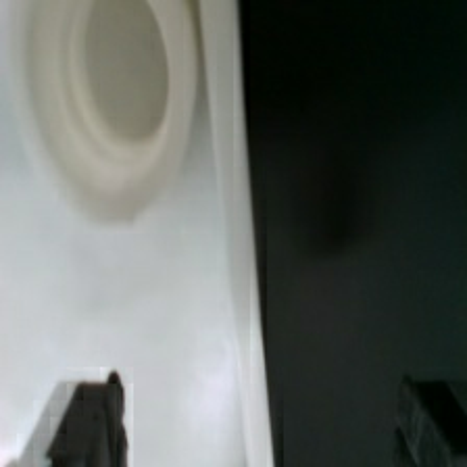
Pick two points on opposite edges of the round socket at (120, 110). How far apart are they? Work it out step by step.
Real size: about 4.8 cm
Endpoints: (17, 110), (192, 110)
Size in the image = 192 - 17 = 175 px
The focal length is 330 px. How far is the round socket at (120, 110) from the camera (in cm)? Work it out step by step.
Distance from the camera = focal length * real size / size in the image = 330 * 4.8 / 175 = 9.1 cm
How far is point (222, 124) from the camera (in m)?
0.098
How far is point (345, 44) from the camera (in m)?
0.097
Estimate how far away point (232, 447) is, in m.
0.122
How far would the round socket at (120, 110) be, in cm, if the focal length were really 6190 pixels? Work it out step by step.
Distance from the camera = focal length * real size / size in the image = 6190 * 4.8 / 175 = 169.8 cm
